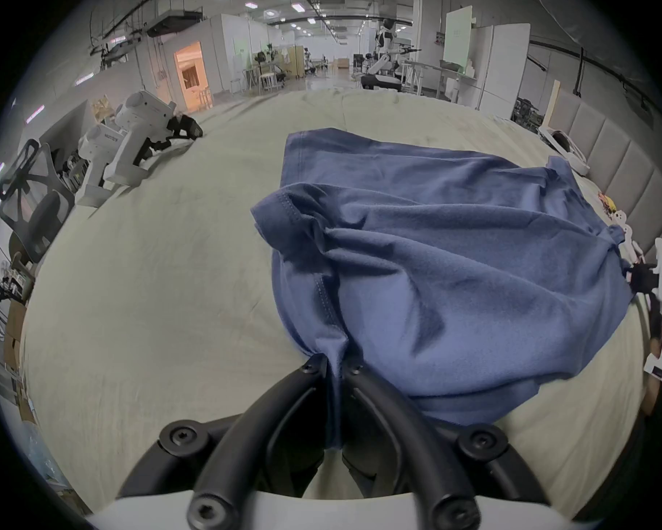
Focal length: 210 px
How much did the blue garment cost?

I can't tell the garment's price from the photo.

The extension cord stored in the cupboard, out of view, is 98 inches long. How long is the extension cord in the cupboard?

The extension cord is 98 inches long.

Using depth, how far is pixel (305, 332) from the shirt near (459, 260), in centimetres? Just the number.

10.1

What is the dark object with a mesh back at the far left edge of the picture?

An office chair

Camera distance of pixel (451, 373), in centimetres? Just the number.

8.4

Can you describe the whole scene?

A black gripper reaches over a table with a pale cover and pinches the edge of a crumpled blue garment. White robotic equipment stands at the left of the table, and another dark gripper touches the cloth at the right. Behind the table is a large, bright indoor workspace with ceiling lights, white boards and assorted equipment.

